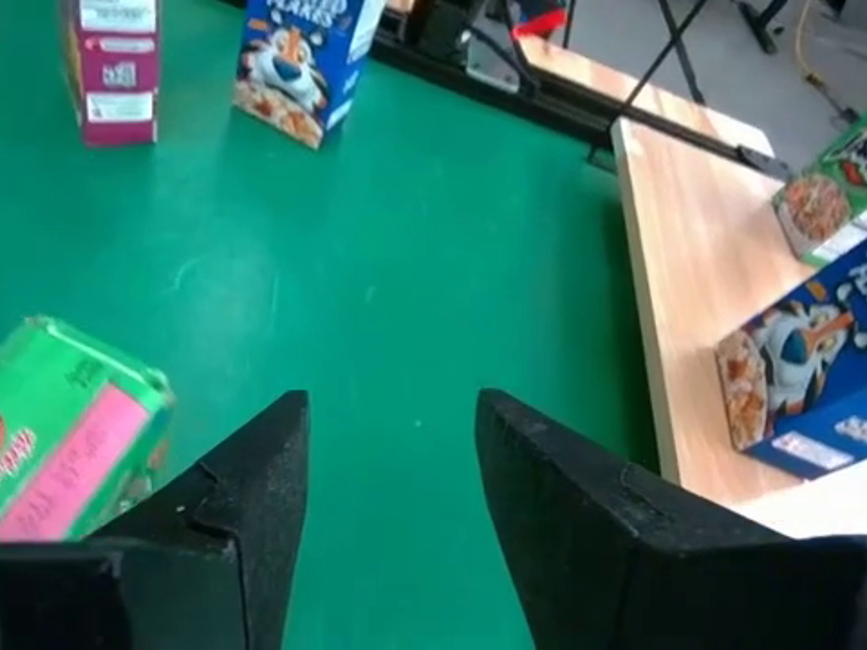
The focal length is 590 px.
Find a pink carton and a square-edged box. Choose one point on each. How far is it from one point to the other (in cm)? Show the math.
Pink carton: pixel (111, 26), depth ≈ 30.1 cm
Square-edged box: pixel (307, 37), depth ≈ 36.1 cm
Gap across the image ≈ 9.9 cm
Depth gap = 36.1 − 30.1 = 6.0 cm
Total distance = √(gap across the image² + depth gap²) = √(9.9² + 6.0²) = 11.6 cm
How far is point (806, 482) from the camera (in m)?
0.293
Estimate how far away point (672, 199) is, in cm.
42.1
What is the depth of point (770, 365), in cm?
29.0
